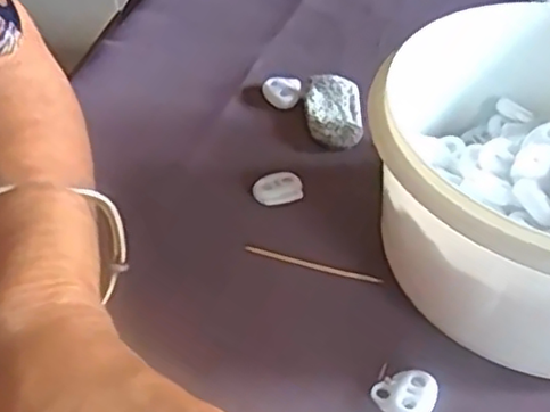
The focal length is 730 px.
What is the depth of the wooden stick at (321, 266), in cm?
30.4
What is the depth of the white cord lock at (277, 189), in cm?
33.0
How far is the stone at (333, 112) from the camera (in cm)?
36.7
